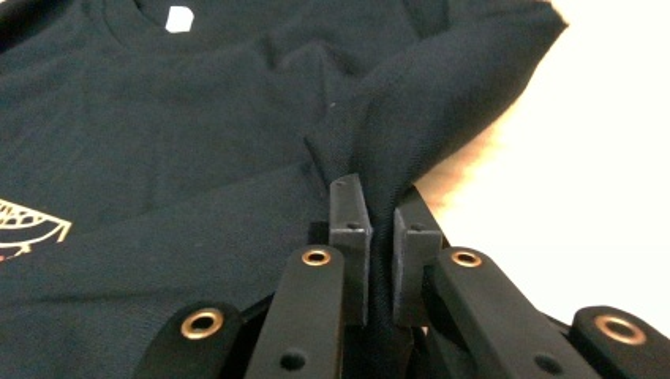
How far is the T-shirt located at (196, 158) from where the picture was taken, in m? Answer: 0.160 m.
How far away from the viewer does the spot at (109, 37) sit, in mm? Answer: 205 mm.
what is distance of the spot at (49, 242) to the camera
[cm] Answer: 14.5 cm.
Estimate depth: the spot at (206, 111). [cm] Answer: 17.0 cm.
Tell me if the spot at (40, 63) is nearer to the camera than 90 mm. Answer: No.
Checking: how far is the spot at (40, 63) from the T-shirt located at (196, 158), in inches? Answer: 5.3 in.
